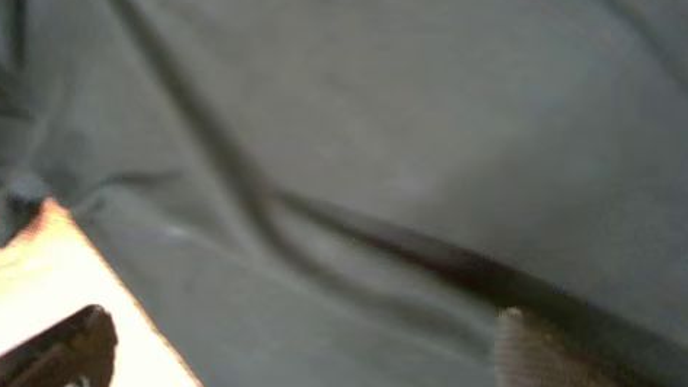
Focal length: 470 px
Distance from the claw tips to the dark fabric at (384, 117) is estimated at 7.0in.
